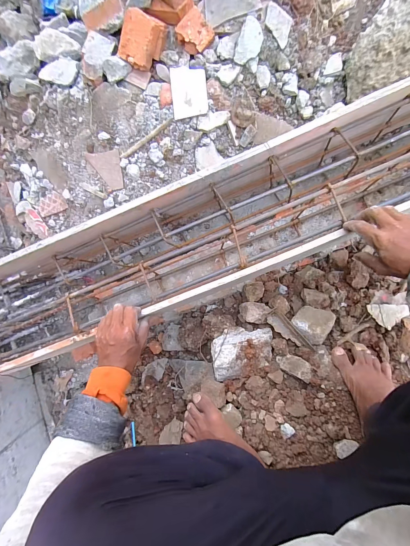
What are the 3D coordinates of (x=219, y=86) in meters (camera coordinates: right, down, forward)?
(0.040, -0.504, 0.682)

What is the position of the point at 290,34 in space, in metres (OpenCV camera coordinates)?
(0.222, -0.619, 0.655)

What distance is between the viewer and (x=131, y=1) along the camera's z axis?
62.8 cm

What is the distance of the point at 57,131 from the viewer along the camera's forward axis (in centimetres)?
79.7

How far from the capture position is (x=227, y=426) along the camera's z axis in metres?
0.516

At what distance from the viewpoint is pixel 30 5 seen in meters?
0.800

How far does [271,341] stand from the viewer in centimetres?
59.6

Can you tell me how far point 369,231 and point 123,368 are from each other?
45.6 centimetres

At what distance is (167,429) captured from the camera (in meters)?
0.631

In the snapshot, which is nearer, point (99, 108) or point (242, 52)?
point (242, 52)

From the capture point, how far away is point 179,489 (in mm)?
277

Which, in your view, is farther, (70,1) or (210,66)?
(70,1)

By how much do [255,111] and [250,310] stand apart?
0.554 meters

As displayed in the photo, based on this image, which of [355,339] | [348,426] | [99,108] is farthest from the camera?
[99,108]

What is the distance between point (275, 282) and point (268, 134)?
0.426 m

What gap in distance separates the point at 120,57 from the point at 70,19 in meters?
0.295

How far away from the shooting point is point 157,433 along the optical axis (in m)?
0.638

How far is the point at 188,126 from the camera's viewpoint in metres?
0.715

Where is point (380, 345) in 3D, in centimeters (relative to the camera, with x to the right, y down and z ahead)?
(38.5, 15.9, 55.4)

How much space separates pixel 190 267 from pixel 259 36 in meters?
0.612

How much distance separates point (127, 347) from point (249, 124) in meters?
0.667

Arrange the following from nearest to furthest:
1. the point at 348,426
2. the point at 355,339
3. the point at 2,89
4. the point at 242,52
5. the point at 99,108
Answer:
1. the point at 348,426
2. the point at 355,339
3. the point at 242,52
4. the point at 99,108
5. the point at 2,89

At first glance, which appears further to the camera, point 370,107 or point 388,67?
point 388,67
